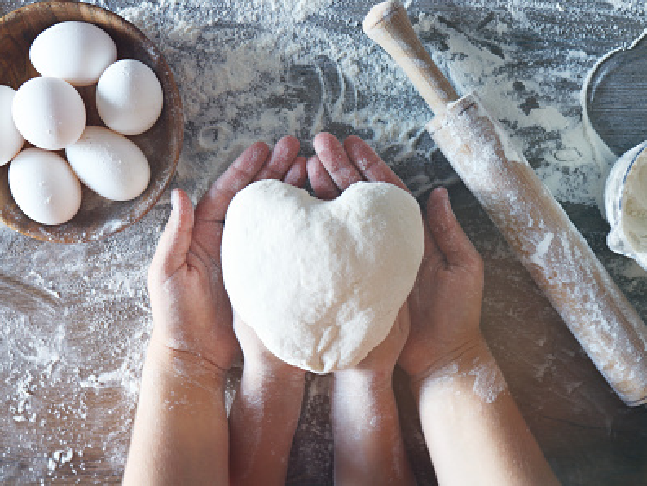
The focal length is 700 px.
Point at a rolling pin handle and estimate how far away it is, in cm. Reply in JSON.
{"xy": [408, 53], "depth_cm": 46.6}
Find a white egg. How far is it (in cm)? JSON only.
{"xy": [74, 53], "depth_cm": 46.1}
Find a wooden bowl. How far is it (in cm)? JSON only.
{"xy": [18, 69], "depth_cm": 49.7}
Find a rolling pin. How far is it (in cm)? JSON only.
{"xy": [546, 245], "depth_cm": 47.1}
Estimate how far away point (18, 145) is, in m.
0.470
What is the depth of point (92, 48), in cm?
46.5
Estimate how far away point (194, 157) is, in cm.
52.6
